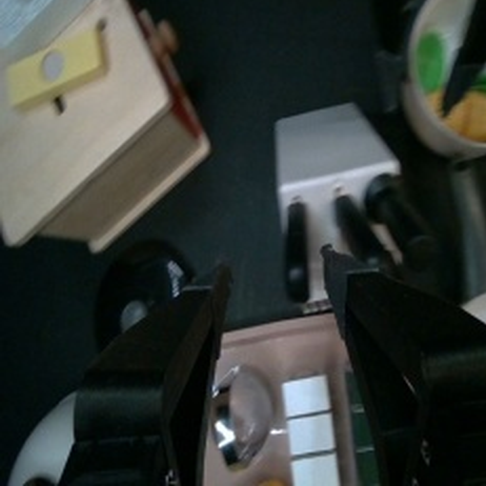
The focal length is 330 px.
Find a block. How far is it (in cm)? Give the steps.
Position in the image: (45, 74)
Opposite edges: (8, 93), (101, 49)
Span in the image = √((101 - 8)² + (93 - 49)²) = 103 px
Physical span ≈ 6.8 cm
Distance from the camera = focal length · physical span / span in the image = 330 · 6.8 / 103 = 21.8 cm
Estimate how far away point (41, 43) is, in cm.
22.5
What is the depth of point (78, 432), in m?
0.07
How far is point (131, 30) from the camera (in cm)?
22.1
